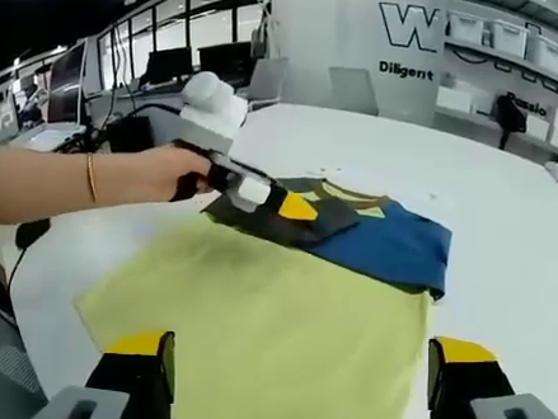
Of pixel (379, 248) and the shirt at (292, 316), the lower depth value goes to the shirt at (292, 316).
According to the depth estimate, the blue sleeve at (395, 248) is 323 millimeters from the camera.
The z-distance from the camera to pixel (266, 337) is 234 millimeters.
